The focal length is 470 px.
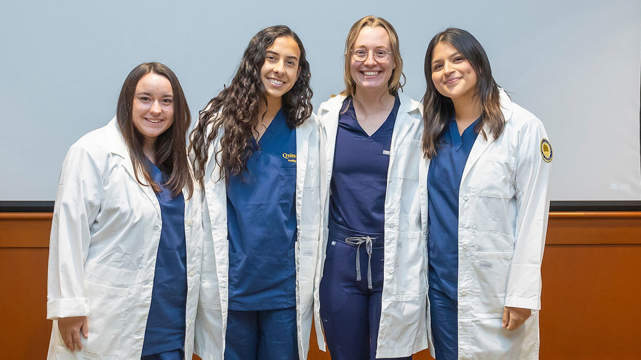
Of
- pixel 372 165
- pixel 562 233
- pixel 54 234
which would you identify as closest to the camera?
pixel 54 234

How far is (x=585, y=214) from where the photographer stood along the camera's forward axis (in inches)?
92.1

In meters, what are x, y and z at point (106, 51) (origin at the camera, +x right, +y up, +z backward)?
(-1.08, 0.65, -2.39)

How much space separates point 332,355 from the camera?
6.01ft

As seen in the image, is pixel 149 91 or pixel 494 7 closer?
pixel 149 91

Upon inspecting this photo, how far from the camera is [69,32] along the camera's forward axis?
2366 millimetres

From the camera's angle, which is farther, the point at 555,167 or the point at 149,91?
the point at 555,167

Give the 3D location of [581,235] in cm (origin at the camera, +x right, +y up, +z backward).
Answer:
(130, -28, -237)

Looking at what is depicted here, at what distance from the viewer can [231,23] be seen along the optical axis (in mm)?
2447

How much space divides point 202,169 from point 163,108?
0.25 metres

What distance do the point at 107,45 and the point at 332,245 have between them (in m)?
1.58

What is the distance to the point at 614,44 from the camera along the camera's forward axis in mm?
2533

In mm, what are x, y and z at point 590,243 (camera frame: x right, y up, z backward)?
(1348, -316, -2371)

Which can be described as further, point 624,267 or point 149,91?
point 624,267

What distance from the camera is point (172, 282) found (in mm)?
1596

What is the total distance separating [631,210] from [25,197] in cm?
307

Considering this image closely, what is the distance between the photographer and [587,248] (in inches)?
93.4

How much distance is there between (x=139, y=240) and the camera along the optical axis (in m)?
1.52

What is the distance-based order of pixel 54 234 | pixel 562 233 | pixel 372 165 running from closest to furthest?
pixel 54 234, pixel 372 165, pixel 562 233

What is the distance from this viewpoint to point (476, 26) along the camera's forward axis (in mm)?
2526

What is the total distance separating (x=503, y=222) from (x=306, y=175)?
705mm

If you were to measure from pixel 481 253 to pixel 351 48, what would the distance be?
89 cm

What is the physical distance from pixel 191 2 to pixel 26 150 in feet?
3.68
